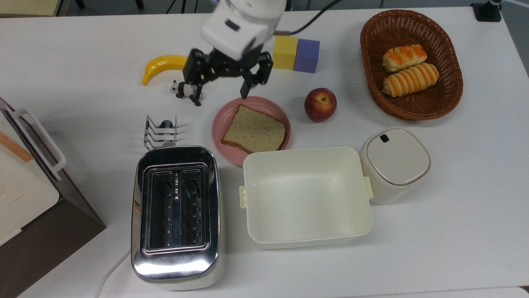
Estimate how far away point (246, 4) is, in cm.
48.6
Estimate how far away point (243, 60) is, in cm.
57.2
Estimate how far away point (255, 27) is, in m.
0.502
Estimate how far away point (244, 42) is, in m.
0.493
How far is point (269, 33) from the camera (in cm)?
53.8
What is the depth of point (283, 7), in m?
0.513
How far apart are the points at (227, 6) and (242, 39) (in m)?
0.054
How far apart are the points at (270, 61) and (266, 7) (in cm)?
14.8
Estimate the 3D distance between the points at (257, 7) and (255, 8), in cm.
0.3
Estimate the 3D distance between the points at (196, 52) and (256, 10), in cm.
14.0
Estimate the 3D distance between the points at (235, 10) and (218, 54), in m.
0.094
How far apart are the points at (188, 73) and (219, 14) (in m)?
0.151
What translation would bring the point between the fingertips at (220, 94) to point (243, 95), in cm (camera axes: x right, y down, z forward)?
4.4, 0.0, 0.8
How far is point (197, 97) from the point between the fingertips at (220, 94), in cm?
4.8
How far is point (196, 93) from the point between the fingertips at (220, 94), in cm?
5.3
